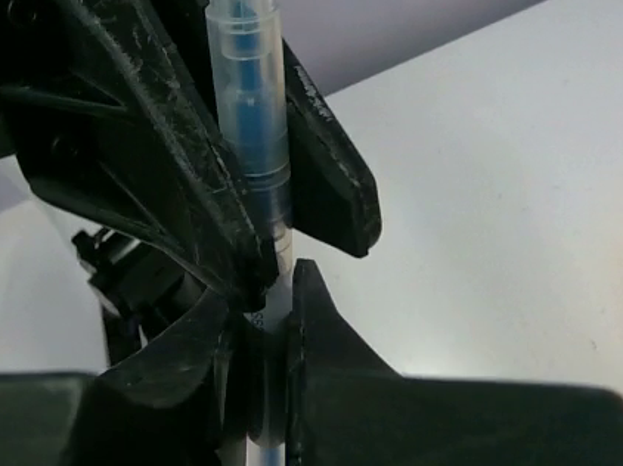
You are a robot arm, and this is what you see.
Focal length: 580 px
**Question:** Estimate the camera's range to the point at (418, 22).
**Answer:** The distance between the lens and the point at (418, 22) is 0.761 meters.

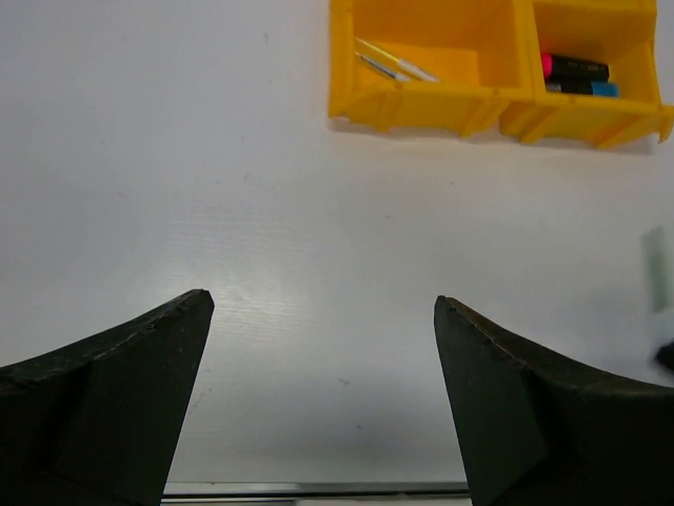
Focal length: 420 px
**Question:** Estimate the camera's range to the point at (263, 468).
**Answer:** The distance between the lens and the point at (263, 468) is 0.344 meters.

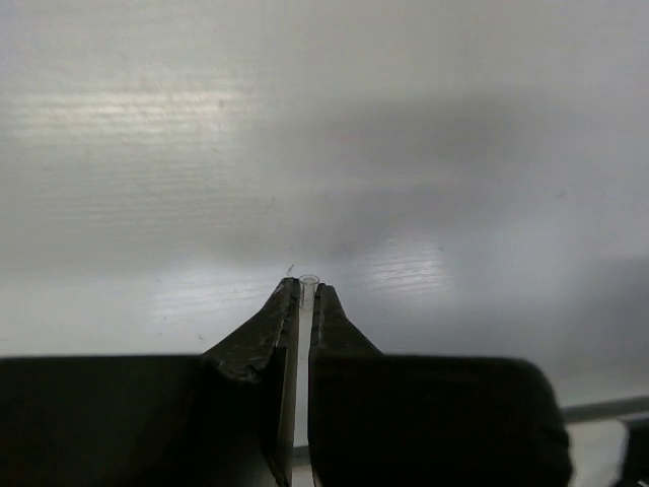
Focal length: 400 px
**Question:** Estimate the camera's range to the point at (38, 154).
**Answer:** The distance between the lens and the point at (38, 154) is 0.169 meters.

